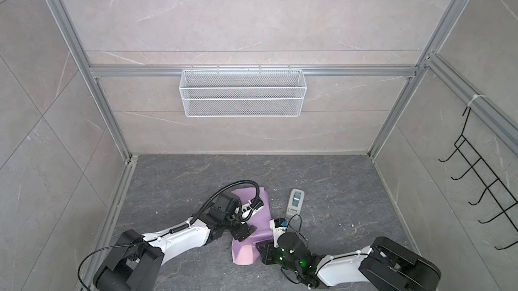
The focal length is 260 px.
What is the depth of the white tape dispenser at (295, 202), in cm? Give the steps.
Real size ~ 11.7 cm
Edges: (292, 216), (298, 188)
Size in the image = sqrt((298 - 292)**2 + (216 - 188)**2) = 29 px
Distance = focal length * real size / size in the image = 260 * 11.7 / 29 = 104.9 cm
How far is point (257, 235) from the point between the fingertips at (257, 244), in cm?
4.6
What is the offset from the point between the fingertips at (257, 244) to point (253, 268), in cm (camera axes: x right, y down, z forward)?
-1.4, 7.6, -1.9
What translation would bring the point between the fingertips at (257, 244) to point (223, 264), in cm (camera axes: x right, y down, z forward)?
-11.9, 6.6, -1.0
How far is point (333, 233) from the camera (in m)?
0.969
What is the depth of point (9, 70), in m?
0.632
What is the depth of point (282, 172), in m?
1.165
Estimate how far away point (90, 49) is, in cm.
89.1
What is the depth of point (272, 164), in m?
1.195
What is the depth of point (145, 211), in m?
1.035
